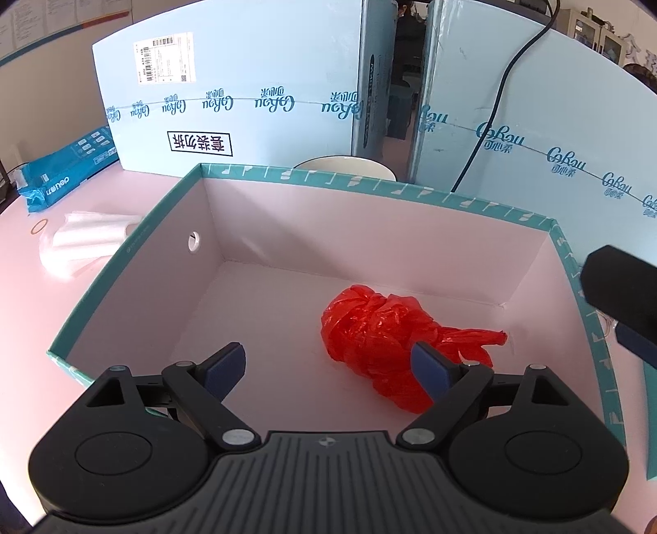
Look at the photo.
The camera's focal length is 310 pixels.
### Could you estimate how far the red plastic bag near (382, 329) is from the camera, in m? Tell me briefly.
Depth: 0.185 m.

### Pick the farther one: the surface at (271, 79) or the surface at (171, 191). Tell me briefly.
The surface at (271, 79) is further away.

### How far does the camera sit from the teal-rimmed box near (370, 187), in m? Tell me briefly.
0.221 m.

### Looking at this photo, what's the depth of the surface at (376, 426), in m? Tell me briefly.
0.207 m, roughly.

